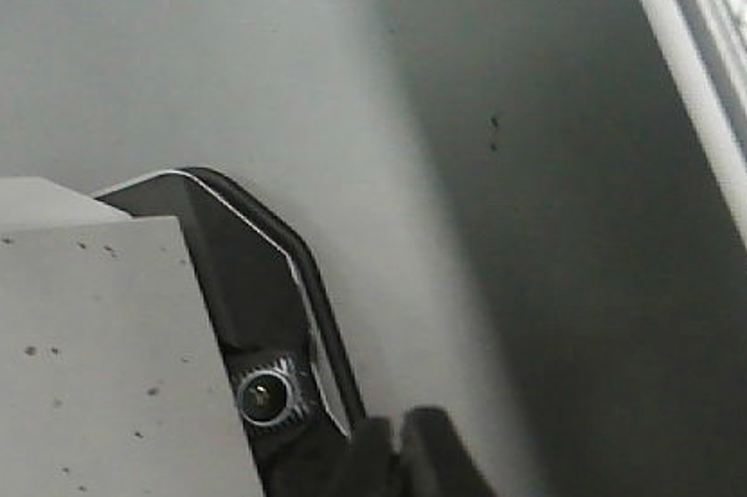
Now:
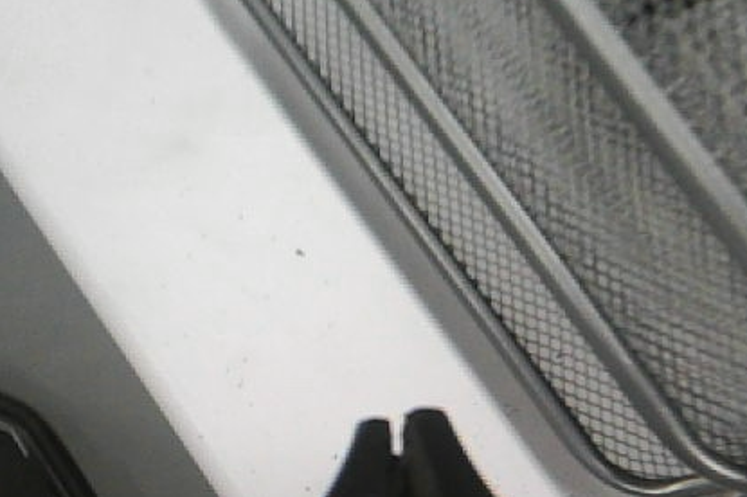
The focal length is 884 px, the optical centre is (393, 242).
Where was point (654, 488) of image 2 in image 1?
out of view
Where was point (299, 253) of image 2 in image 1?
out of view
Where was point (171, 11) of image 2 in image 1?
out of view
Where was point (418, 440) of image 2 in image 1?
on the gripper
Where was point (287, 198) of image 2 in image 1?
out of view
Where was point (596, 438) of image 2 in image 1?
out of view
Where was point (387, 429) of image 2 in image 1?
on the gripper
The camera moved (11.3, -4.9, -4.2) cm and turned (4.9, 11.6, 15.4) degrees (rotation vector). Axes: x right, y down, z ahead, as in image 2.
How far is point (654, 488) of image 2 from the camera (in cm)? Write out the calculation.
Match in image 1: out of view, so can't triangulate
Depth by eye ~ 22.2 cm
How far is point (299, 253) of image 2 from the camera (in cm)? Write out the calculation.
Match in image 1: out of view, so can't triangulate
Depth by eye ~ 28.2 cm
